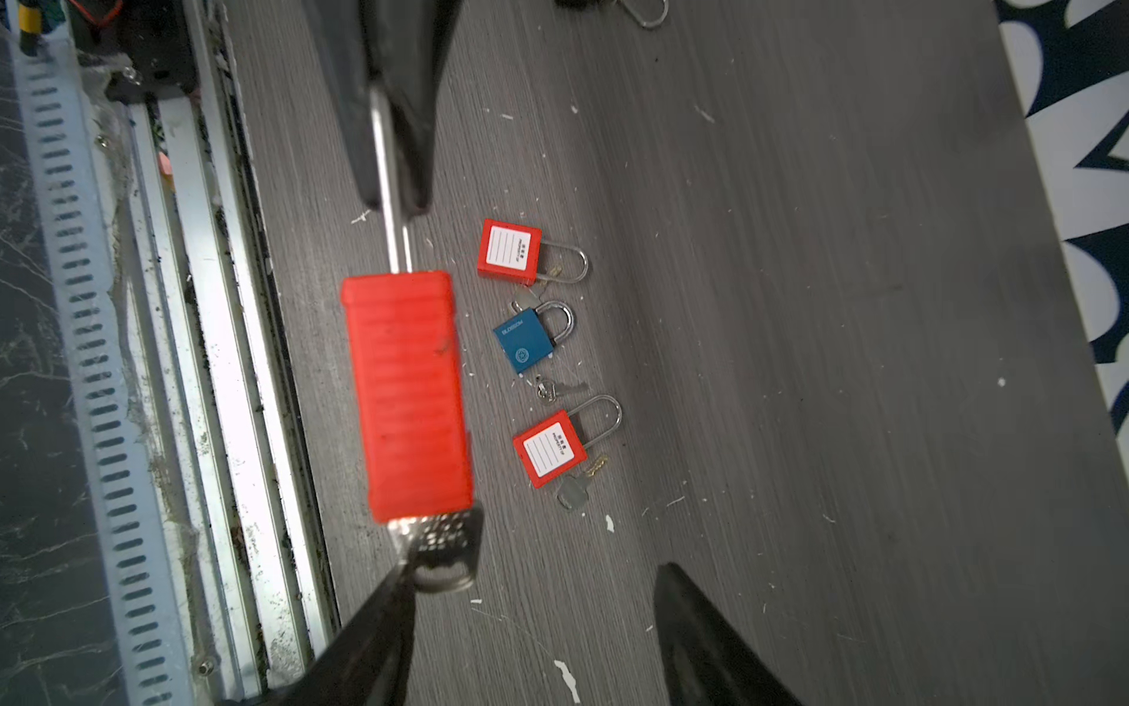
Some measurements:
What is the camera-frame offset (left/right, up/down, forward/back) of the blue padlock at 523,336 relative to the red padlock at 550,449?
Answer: left 20 mm, up 79 mm, forward 10 mm
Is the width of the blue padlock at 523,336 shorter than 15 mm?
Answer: no
